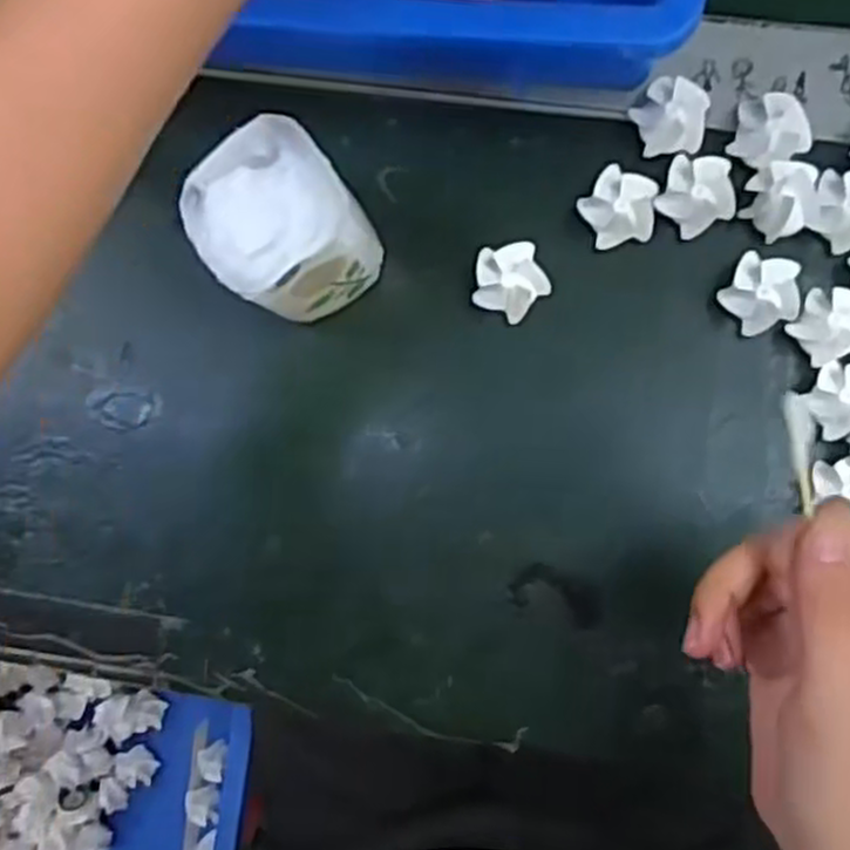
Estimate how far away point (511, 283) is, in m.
0.39
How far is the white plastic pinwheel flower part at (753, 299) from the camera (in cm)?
38.6
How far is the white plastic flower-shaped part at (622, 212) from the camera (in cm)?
39.1
